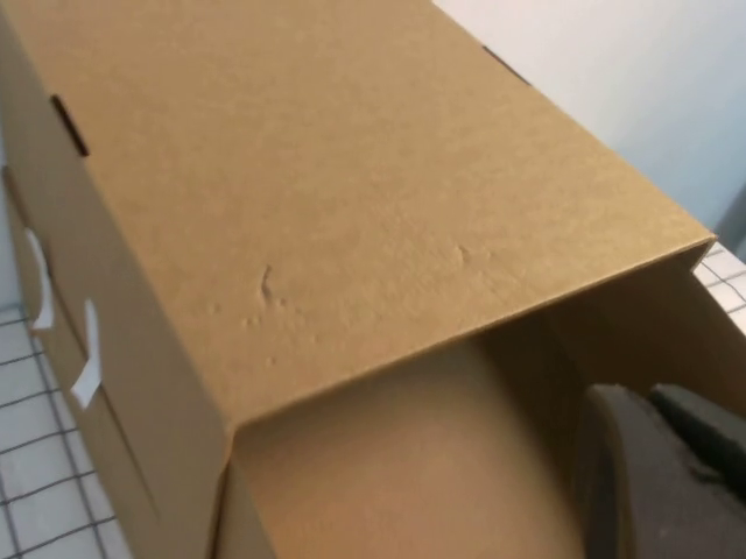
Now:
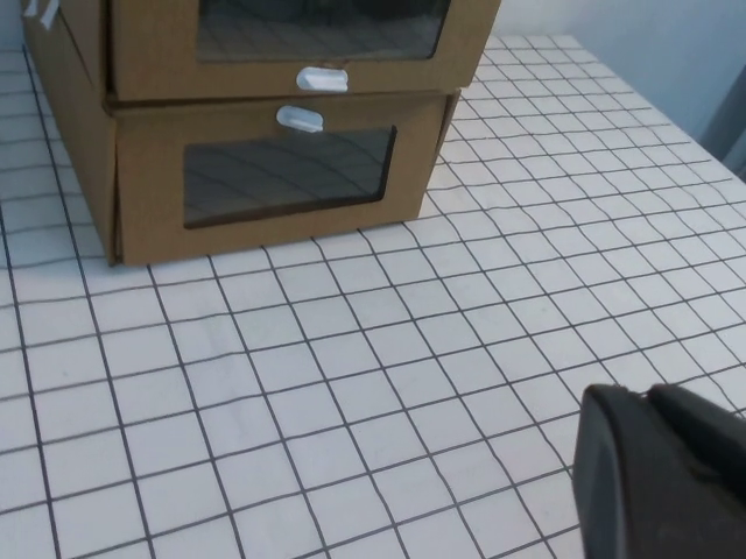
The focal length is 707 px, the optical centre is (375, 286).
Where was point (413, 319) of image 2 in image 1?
out of view
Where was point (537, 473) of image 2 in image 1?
out of view
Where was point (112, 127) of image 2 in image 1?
out of view
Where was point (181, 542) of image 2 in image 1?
out of view
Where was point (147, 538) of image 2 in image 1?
out of view
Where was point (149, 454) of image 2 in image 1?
out of view
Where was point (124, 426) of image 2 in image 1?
out of view
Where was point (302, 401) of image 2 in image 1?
out of view
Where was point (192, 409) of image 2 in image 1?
out of view
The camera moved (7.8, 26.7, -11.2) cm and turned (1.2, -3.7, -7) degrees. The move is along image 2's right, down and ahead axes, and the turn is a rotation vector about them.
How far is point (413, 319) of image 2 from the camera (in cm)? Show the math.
Match in image 1: out of view, so can't triangulate
Estimated depth ≈ 55.3 cm
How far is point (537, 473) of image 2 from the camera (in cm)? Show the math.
Match in image 1: out of view, so can't triangulate
Estimated depth ≈ 48.4 cm
